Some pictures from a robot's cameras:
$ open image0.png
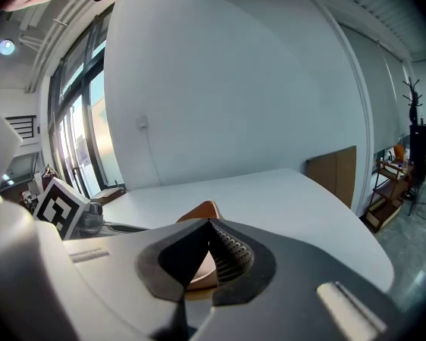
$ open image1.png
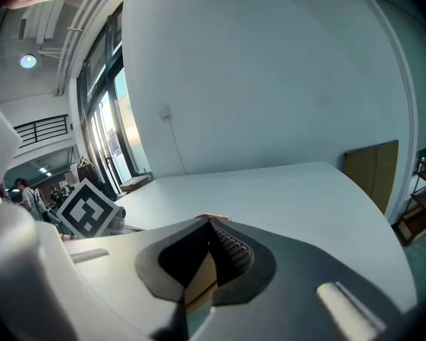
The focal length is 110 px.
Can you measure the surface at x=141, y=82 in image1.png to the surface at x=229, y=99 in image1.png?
My estimate is 79.6 cm.

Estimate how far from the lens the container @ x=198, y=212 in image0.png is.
About 25.6 cm from the camera.

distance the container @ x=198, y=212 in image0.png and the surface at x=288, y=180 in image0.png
Estimated: 39.0 cm.

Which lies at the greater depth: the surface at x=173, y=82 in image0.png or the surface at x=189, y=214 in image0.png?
The surface at x=173, y=82 in image0.png is deeper.

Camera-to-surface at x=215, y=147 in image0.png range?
71.7 cm or so.

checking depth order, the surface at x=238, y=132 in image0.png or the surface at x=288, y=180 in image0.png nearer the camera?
The surface at x=288, y=180 in image0.png is nearer the lens.

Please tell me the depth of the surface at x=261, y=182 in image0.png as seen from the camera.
48.7 cm or so.

